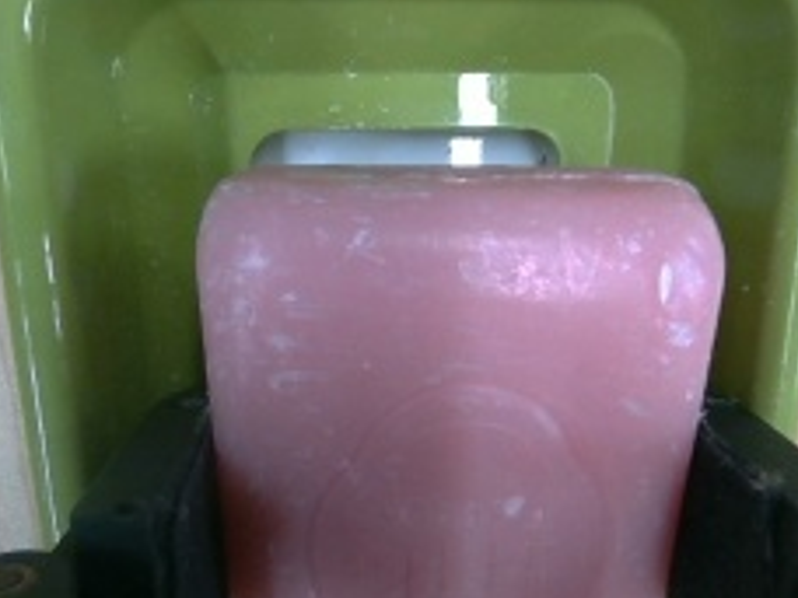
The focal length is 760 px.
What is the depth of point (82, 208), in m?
0.085
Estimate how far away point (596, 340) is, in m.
0.066
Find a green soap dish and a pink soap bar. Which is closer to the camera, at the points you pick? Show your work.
Green soap dish: pixel (138, 89), depth ≈ 9.1 cm
Pink soap bar: pixel (456, 316), depth ≈ 6.5 cm
Compare the depths: 6.5 < 9.1
Closer to the camera: pink soap bar
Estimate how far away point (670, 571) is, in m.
0.081
